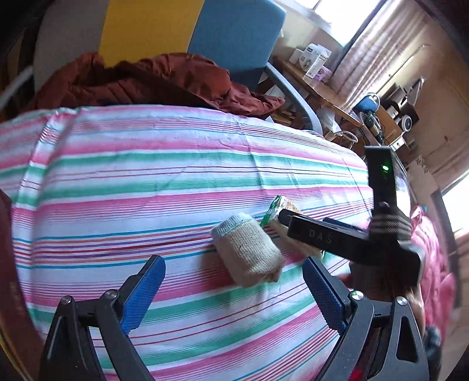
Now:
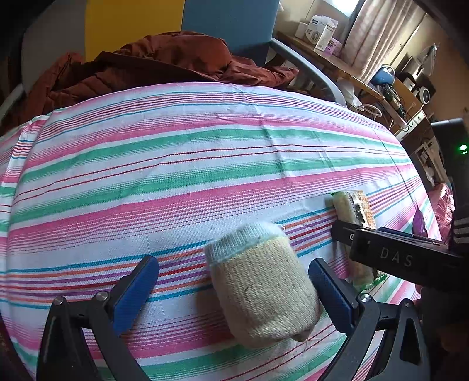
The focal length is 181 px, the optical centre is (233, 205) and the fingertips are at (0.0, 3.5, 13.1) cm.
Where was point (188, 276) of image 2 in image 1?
[202, 243]
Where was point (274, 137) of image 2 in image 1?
[257, 161]
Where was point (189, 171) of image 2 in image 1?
[201, 178]
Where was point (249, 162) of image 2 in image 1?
[239, 177]
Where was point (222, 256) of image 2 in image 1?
[224, 232]
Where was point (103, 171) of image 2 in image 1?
[141, 170]
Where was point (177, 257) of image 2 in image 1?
[196, 230]
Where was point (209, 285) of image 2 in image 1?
[214, 249]
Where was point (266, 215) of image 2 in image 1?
[249, 211]
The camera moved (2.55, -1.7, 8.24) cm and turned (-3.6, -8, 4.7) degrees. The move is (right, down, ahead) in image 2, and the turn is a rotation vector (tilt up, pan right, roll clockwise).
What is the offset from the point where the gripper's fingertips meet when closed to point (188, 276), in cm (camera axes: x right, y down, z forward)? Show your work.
Same point in image 1: (202, 243)
Lens distortion: too large to triangulate
Depth ~ 11.1 cm
Right of the camera ~ -3.0 cm
Down from the camera ~ 4.8 cm
From the fingertips = (right, down, depth) - fingertips = (-3.0, 4.8, 11.1) - (0.0, 3.5, 13.1) = (-3.0, 1.3, -2.0) cm
If I closed now, would that point be between the fingertips? maybe
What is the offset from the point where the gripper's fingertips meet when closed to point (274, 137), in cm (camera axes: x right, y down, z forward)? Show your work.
Same point in image 1: (257, 161)
Lens distortion: small
With the camera's turn undone = (257, 161) rotated by (3.6, 8, -4.7) degrees = (280, 144)
Parallax in y = 144 - 137 = 7 px, too small to triangulate
Depth ~ 18.7 cm
Right of the camera ~ 4.5 cm
Down from the camera ~ -7.5 cm
From the fingertips = (right, down, depth) - fingertips = (4.5, -7.5, 18.7) - (0.0, 3.5, 13.1) = (4.5, -11.0, 5.6) cm
If I closed now, would that point be between the fingertips? no
